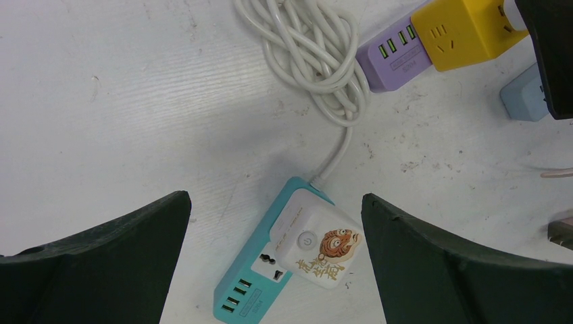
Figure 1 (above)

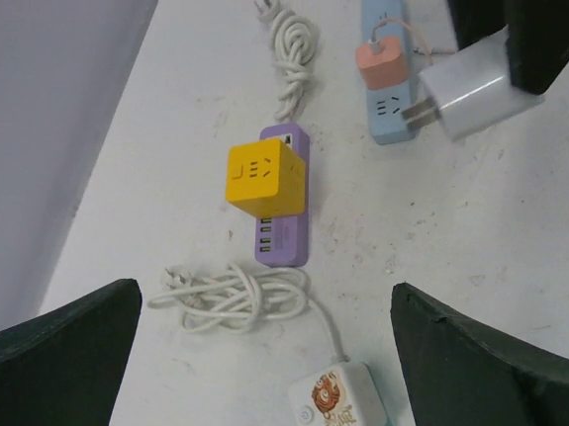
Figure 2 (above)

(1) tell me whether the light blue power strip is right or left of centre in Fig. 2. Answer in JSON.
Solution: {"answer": "right"}
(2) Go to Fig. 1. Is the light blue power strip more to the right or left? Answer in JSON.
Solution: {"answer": "right"}
